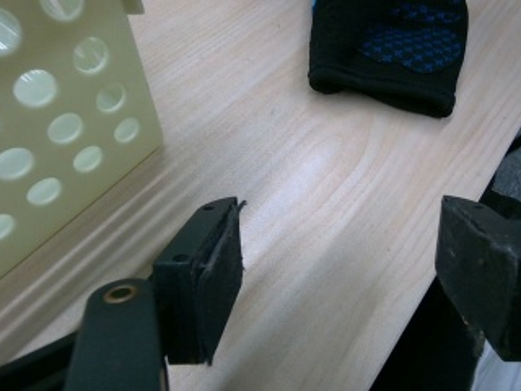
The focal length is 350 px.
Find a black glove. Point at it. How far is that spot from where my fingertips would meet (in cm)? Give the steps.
Where the fingertips would meet: at (342, 219), depth ≈ 11.4 cm
Black glove: at (388, 44), depth ≈ 16.7 cm
Ahead = object depth - fingertip depth = 16.7 - 11.4 = 5.3 cm
Right of the fingertips ≈ 2.6 cm
Down from the fingertips ≈ -7.9 cm
Straight-line distance = √(ahead² + right² + down²) = √(5.3² + 2.6² + (-7.9)²) = 9.9 cm
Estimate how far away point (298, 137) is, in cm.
15.2
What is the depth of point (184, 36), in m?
0.172
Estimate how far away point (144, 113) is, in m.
0.118
